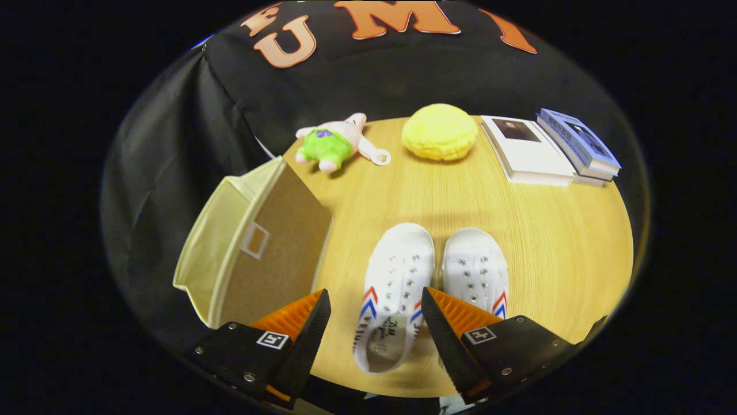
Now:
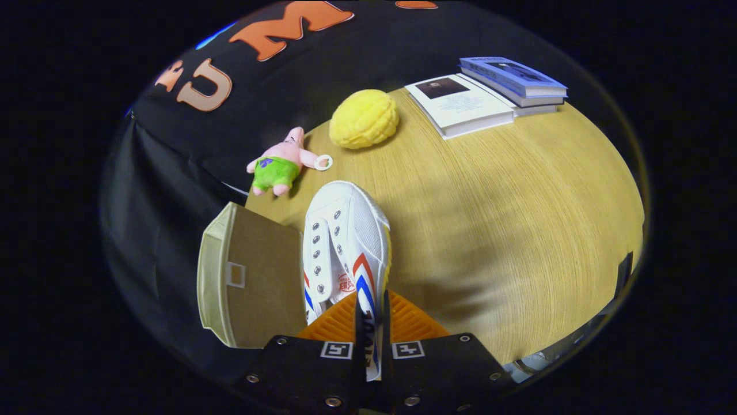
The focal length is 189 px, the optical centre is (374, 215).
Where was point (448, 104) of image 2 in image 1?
[520, 149]
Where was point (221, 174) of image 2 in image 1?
[258, 129]
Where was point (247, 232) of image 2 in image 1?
[286, 197]
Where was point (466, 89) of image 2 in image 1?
[538, 139]
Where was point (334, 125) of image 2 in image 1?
[412, 127]
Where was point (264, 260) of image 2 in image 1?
[290, 237]
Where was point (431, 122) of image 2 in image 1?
[499, 160]
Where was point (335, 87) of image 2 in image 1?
[414, 90]
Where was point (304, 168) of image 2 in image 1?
[357, 155]
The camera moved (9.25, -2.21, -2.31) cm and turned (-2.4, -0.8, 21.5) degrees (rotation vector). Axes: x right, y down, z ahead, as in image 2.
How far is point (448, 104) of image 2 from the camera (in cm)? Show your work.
Match in image 1: (520, 149)
Lens distortion: too large to triangulate
Depth ≈ 31.3 cm
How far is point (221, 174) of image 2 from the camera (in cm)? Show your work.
Match in image 1: (258, 129)
Lens distortion: too large to triangulate
Depth ≈ 84.4 cm
